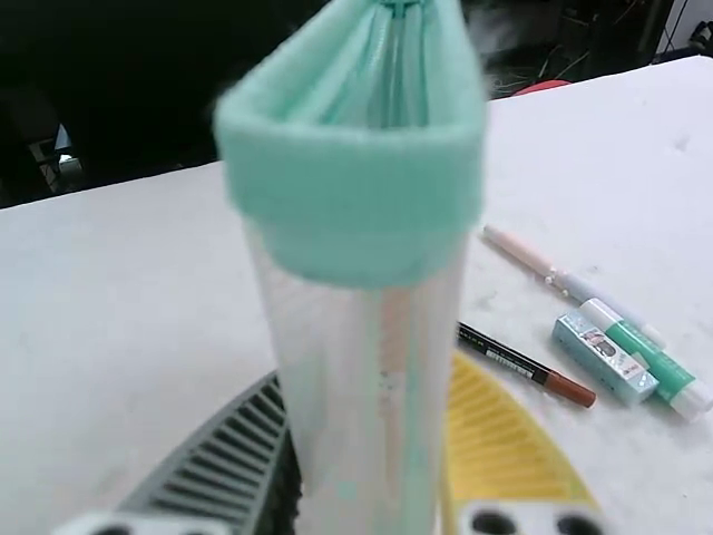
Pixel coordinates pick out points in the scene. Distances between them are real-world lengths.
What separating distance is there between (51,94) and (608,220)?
577 millimetres

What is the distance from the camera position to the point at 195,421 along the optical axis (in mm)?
256

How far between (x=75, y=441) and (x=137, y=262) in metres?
0.13

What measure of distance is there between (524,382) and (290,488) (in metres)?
0.18

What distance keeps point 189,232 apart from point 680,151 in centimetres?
41.3

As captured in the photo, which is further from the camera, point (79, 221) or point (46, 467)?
point (79, 221)

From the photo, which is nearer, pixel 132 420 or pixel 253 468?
pixel 253 468

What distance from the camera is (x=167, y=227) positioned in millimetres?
374

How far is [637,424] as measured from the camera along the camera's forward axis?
9.74 inches

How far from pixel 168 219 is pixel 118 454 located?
0.616ft

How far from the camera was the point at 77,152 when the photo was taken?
627mm

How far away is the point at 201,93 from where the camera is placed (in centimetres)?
59.0

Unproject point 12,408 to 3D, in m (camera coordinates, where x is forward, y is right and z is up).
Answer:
(0.272, -0.186, -0.076)

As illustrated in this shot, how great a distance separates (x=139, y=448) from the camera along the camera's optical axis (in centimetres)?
24.7

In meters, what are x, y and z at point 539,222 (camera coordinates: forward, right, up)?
(0.367, 0.133, 0.032)

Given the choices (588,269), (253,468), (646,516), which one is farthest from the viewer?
(588,269)

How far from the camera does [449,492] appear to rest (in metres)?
0.10

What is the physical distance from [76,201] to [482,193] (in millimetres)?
322

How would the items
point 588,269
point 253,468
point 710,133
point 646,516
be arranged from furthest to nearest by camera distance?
point 710,133 → point 588,269 → point 646,516 → point 253,468

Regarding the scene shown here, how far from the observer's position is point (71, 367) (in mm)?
287

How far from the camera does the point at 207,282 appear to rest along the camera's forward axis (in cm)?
33.0

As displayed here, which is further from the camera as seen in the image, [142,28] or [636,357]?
[142,28]

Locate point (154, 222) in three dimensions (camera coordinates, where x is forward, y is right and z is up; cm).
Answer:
(37.9, -15.2, 3.3)
